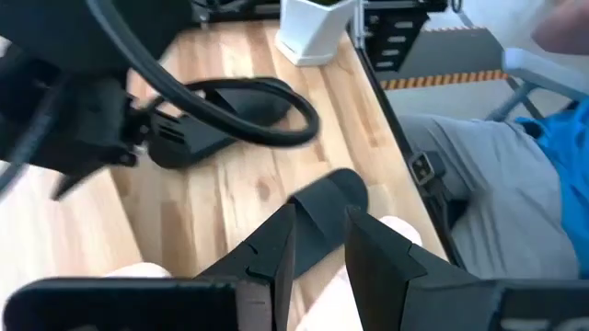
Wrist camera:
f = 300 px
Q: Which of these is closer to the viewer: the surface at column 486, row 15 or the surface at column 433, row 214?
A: The surface at column 433, row 214 is nearer.
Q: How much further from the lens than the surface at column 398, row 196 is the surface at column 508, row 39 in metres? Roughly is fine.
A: Roughly 1.79 meters farther from the camera.
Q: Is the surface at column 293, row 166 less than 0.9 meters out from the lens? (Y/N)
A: Y
